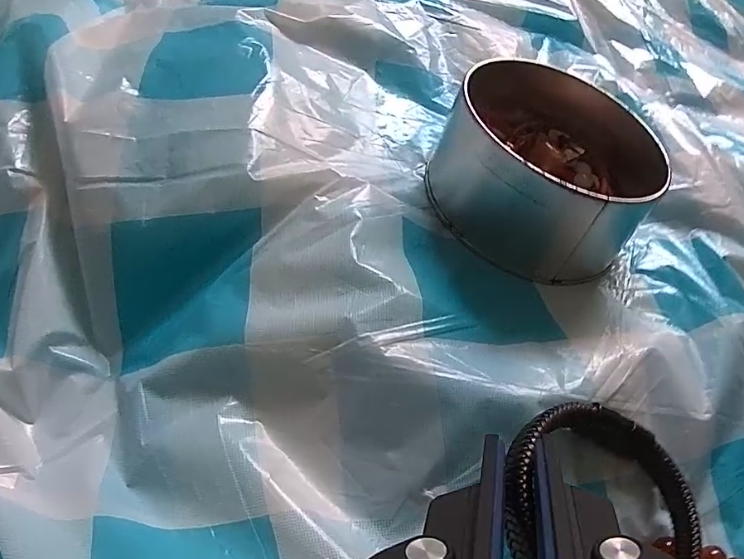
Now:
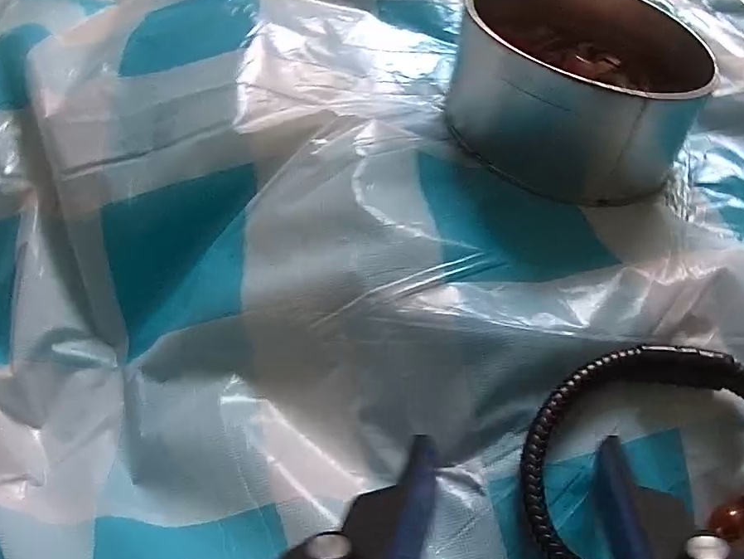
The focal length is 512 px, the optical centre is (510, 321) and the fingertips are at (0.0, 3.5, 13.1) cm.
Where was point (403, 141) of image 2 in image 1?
[391, 206]
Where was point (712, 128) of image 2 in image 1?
[658, 220]
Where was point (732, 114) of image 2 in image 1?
[678, 209]
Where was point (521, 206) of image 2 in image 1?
[487, 277]
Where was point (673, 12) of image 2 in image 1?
[638, 108]
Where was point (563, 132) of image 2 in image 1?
[530, 220]
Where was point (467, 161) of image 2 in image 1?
[443, 231]
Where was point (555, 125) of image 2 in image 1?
[524, 214]
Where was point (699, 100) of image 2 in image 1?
[651, 202]
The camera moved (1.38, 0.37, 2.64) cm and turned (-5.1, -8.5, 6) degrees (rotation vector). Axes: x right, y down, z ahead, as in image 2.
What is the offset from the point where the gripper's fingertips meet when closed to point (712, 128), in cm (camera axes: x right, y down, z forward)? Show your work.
In image 1: (658, 220)
Lens distortion: too large to triangulate
Depth by eye ~ 21.1 cm
Right of the camera ~ 9.3 cm
Down from the camera ~ -8.9 cm
From the fingertips = (right, down, depth) - fingertips = (9.3, -8.9, 21.1) - (0.0, 3.5, 13.1) = (9.3, -12.4, 8.0) cm
Between the fingers? no
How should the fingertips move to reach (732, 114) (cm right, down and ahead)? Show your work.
In image 1: (678, 209)
Lens distortion: too large to triangulate
Depth by eye ~ 21.1 cm
Right of the camera ~ 10.5 cm
Down from the camera ~ -9.8 cm
From the fingertips = (right, down, depth) - fingertips = (10.5, -9.8, 21.1) - (0.0, 3.5, 13.1) = (10.5, -13.3, 8.0) cm
Between the fingers? no
